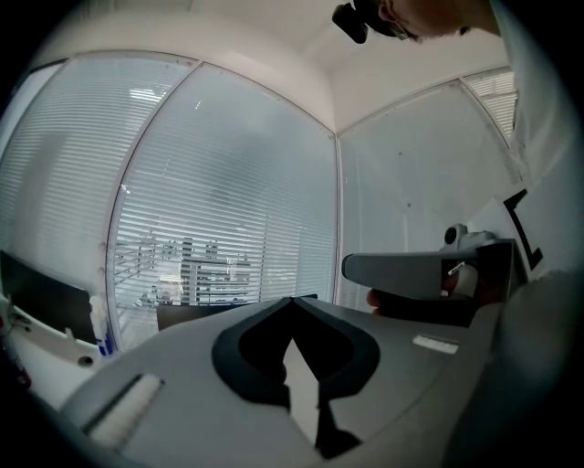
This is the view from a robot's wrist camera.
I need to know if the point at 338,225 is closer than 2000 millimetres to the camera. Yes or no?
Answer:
Yes.
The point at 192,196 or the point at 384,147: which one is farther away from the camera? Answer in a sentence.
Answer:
That would be the point at 384,147.
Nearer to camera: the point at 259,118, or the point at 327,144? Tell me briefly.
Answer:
The point at 259,118.
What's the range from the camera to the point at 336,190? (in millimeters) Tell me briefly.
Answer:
Somewhere near 1011 millimetres.
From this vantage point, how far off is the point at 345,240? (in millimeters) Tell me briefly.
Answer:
Looks like 956 millimetres.
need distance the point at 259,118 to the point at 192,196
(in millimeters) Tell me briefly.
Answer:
approx 583 millimetres
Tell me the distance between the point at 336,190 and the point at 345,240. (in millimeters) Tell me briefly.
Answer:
Looks like 391 millimetres.
